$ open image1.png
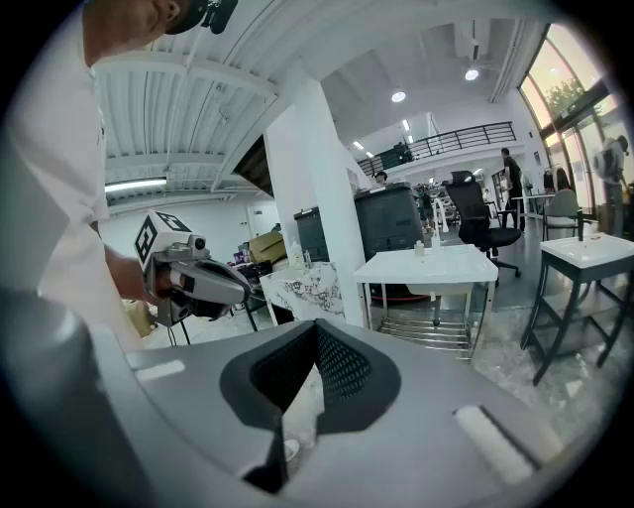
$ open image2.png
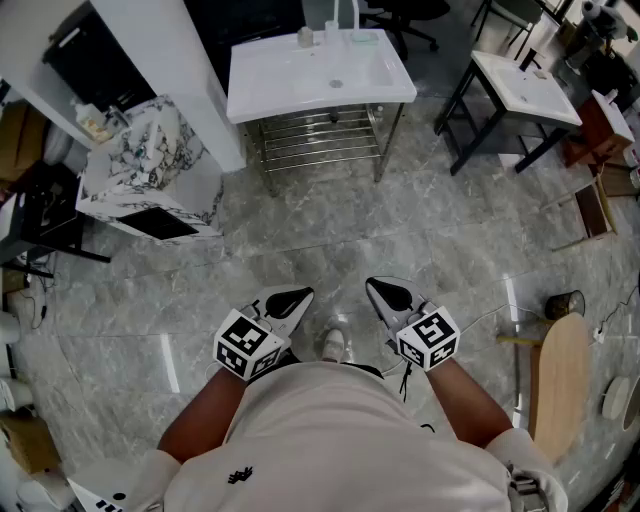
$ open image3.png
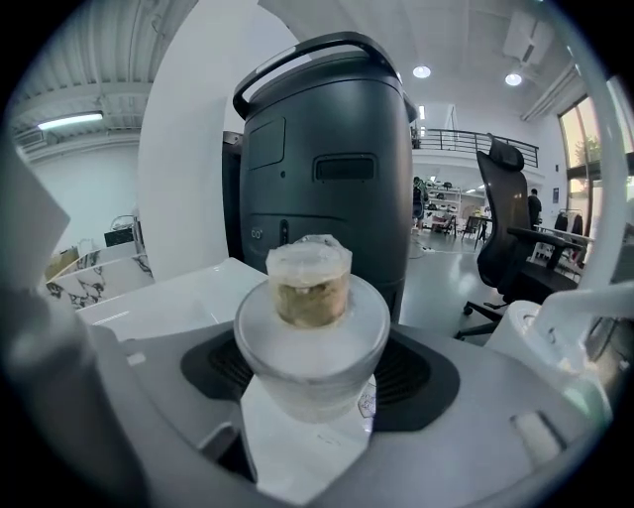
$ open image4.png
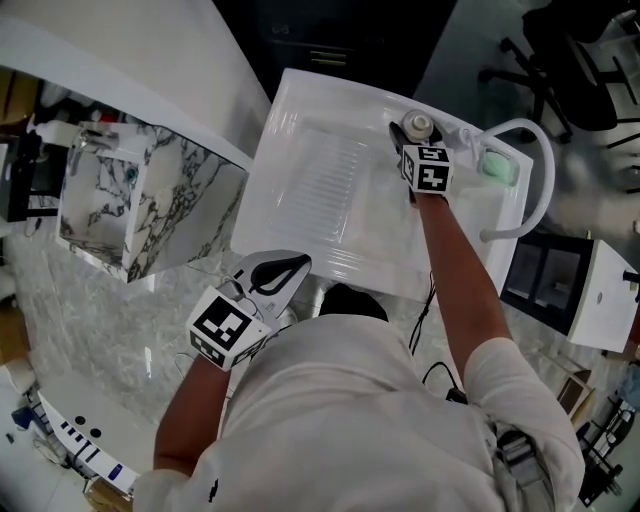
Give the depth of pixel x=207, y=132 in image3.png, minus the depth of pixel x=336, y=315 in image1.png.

-2.9 feet

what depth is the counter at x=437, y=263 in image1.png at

2.4 feet

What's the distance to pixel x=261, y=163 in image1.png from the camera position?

8.7 feet

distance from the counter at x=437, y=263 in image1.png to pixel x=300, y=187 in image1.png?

6.3 feet

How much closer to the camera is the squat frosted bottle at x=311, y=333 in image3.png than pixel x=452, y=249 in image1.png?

2.4 feet

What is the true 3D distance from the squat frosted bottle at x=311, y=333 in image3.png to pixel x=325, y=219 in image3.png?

0.9 feet

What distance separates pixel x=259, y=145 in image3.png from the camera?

1.2 feet

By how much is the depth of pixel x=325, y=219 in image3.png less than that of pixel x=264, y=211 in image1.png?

14.0 feet

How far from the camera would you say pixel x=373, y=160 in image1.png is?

18.4 feet

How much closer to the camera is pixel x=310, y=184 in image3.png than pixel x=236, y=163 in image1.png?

6.8 feet

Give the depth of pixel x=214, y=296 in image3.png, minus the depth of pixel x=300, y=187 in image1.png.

-6.1 feet

